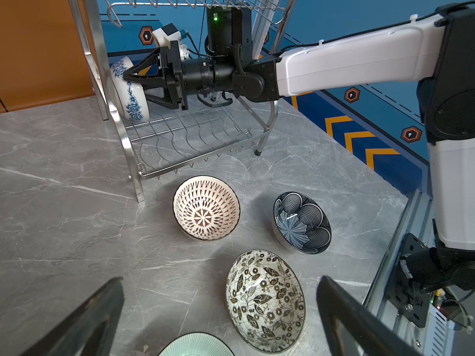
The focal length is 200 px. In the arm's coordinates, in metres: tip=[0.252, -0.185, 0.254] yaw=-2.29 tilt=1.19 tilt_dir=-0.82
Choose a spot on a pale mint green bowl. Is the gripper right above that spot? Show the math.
Pale mint green bowl: pixel (195, 344)
Where the gripper would land: (179, 332)
Offset right in the picture ~ 0.016 m
Offset up in the picture ~ -0.012 m
Picture right, in the arm's axes = (cos(yaw), sin(yaw)) = (cos(-2.29), sin(-2.29)) = (-0.659, -0.752)
Picture up, in the arm's axes = (-sin(yaw), cos(yaw)) = (0.752, -0.659)
Move = offset right * picture right + offset up * picture up = 0.016 * (-0.659, -0.752) + (-0.012) * (0.752, -0.659) = (-0.020, -0.004) m
Target = tip + move = (0.252, -0.185) + (-0.020, -0.004) = (0.232, -0.189) m
Distance to move = sqrt((-0.020)**2 + (-0.004)**2) = 0.02040 m
Lined up (within 0.02 m)? 0.02040 >= 0.02, so no
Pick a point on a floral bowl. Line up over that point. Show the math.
Floral bowl: pixel (264, 292)
Where the gripper would land: (179, 332)
Offset right in the picture ~ 0.126 m
Offset up in the picture ~ 0.050 m
Picture right, in the arm's axes = (cos(yaw), sin(yaw)) = (cos(-2.29), sin(-2.29)) = (-0.659, -0.752)
Picture up, in the arm's axes = (-sin(yaw), cos(yaw)) = (0.752, -0.659)
Move = offset right * picture right + offset up * picture up = 0.126 * (-0.659, -0.752) + 0.050 * (0.752, -0.659) = (-0.045, -0.128) m
Target = tip + move = (0.252, -0.185) + (-0.045, -0.128) = (0.207, -0.313) m
Distance to move = sqrt((-0.045)**2 + (-0.128)**2) = 0.136 m
Lined up before moving (within 0.02 m)? 0.136 >= 0.02, so no
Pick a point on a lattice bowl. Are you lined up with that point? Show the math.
Lattice bowl: pixel (207, 203)
Where the gripper would land: (179, 332)
Offset right in the picture ~ 0.024 m
Offset up in the picture ~ 0.186 m
Picture right, in the arm's axes = (cos(yaw), sin(yaw)) = (cos(-2.29), sin(-2.29)) = (-0.659, -0.752)
Picture up, in the arm's axes = (-sin(yaw), cos(yaw)) = (0.752, -0.659)
Move = offset right * picture right + offset up * picture up = 0.024 * (-0.659, -0.752) + 0.186 * (0.752, -0.659) = (0.124, -0.141) m
Target = tip + move = (0.252, -0.185) + (0.124, -0.141) = (0.376, -0.326) m
Distance to move = sqrt(0.124**2 + (-0.141)**2) = 0.188 m
Lined up (within 0.02 m)? 0.188 >= 0.02, so no
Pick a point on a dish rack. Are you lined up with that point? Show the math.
Dish rack: pixel (179, 137)
Where the gripper would land: (179, 332)
Offset right in the picture ~ -0.051 m
Offset up in the picture ~ 0.362 m
Picture right, in the arm's axes = (cos(yaw), sin(yaw)) = (cos(-2.29), sin(-2.29)) = (-0.659, -0.752)
Picture up, in the arm's axes = (-sin(yaw), cos(yaw)) = (0.752, -0.659)
Move = offset right * picture right + offset up * picture up = -0.051 * (-0.659, -0.752) + 0.362 * (0.752, -0.659) = (0.306, -0.200) m
Target = tip + move = (0.252, -0.185) + (0.306, -0.200) = (0.558, -0.385) m
Distance to move = sqrt(0.306**2 + (-0.200)**2) = 0.366 m
Lined up (within 0.02 m)? 0.366 >= 0.02, so no
